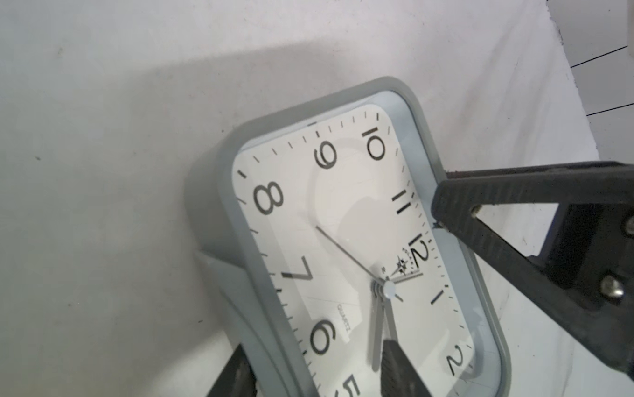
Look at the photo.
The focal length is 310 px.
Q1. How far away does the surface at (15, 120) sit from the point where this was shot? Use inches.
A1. 3.7 inches, roughly.

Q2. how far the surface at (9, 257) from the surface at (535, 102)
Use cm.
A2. Somewhere around 34.8 centimetres.

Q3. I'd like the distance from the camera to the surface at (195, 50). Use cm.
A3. Looks like 12.1 centimetres.

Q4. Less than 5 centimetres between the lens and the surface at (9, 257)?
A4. No

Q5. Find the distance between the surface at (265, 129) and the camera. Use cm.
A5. Close to 9.9 centimetres.

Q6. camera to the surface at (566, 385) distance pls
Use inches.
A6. Approximately 9.9 inches.

